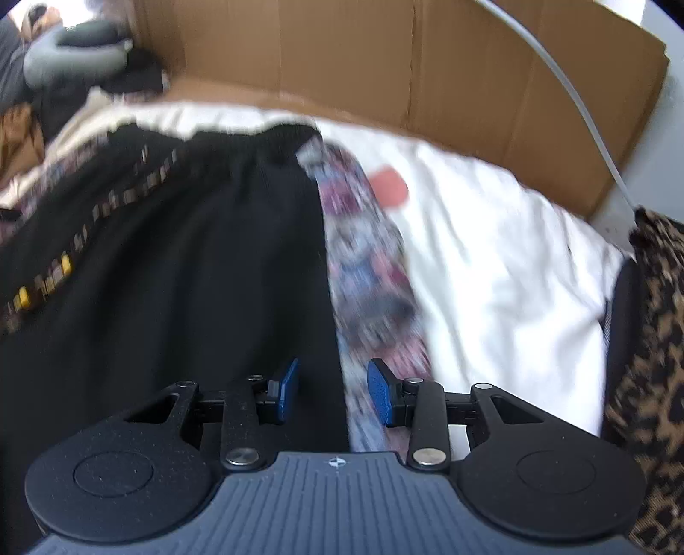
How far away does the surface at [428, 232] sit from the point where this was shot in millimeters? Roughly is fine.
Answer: 222
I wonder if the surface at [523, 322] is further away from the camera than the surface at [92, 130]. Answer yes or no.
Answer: no
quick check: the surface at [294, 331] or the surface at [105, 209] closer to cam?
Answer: surface at [294, 331]
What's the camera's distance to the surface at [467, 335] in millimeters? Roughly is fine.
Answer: 179
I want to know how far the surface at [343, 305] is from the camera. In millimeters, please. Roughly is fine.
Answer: 175
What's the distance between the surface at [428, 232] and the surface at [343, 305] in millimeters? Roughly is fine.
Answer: 92
